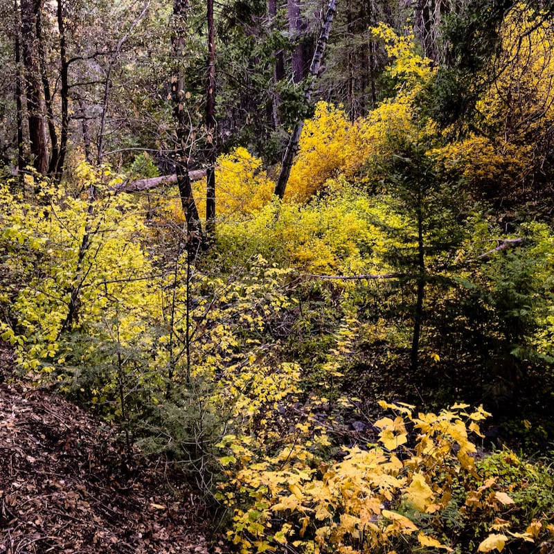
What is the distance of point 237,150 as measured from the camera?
37.1ft

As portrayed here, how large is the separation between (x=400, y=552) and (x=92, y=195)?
16.5 feet

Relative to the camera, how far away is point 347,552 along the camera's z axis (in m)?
2.75

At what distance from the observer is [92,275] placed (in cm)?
458

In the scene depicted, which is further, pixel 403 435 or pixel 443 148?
pixel 443 148

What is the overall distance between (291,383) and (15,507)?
3.43 metres

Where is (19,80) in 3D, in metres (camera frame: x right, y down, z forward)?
(-5.31, -4.04, 8.68)

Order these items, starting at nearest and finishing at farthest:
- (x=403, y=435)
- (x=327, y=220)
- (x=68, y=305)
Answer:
1. (x=403, y=435)
2. (x=68, y=305)
3. (x=327, y=220)

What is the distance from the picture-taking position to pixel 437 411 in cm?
555

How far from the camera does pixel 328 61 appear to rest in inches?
720

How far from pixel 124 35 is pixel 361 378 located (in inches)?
252

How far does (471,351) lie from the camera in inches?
216

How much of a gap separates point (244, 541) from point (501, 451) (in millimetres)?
2974

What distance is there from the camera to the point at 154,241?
31.3ft

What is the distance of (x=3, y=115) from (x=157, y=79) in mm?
6726

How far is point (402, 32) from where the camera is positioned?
49.5ft

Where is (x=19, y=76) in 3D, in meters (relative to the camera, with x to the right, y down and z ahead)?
(-5.11, -3.97, 8.36)

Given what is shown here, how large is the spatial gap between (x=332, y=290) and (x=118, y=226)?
521cm

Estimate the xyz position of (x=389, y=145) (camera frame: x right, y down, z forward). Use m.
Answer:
(1.61, -1.89, 6.05)

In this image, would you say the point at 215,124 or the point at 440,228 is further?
the point at 215,124

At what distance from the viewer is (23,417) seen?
3.50 m

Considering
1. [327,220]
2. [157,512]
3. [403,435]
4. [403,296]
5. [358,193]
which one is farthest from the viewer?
[358,193]

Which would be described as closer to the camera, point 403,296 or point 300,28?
point 403,296
